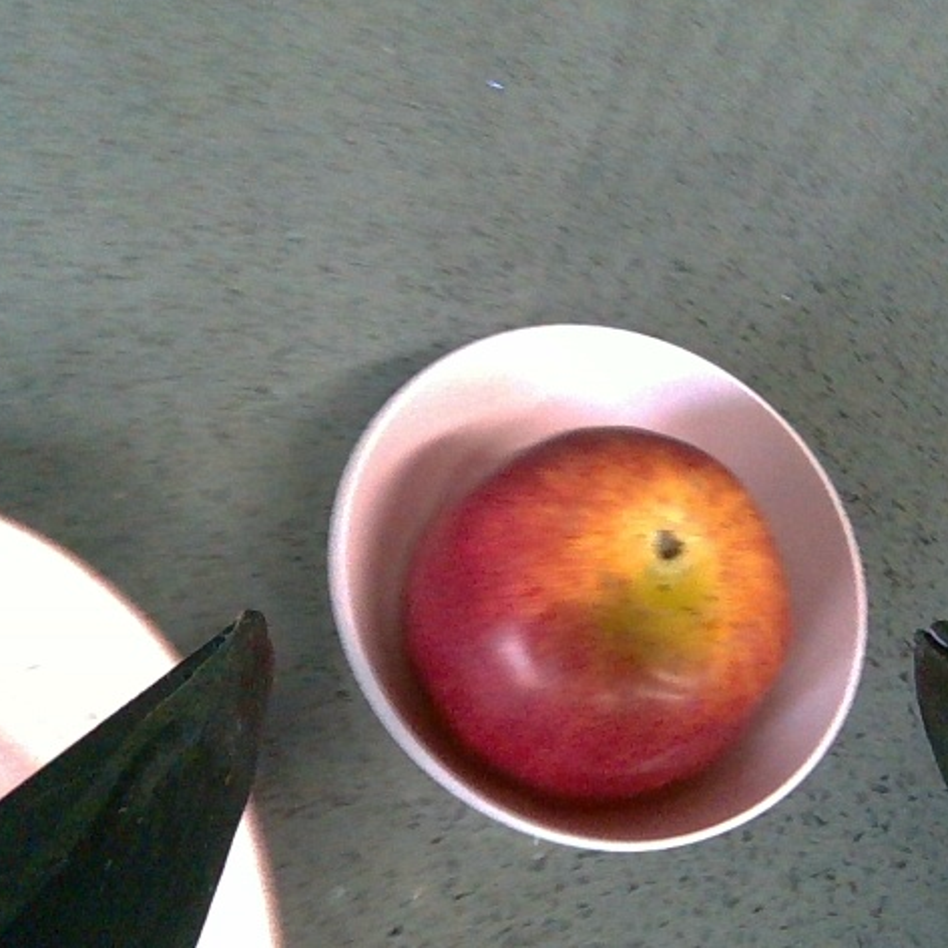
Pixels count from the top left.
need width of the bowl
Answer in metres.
0.115

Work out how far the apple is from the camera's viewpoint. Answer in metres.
0.139

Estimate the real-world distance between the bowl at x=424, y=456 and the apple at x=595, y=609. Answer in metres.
0.065

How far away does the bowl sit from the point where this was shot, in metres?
0.187

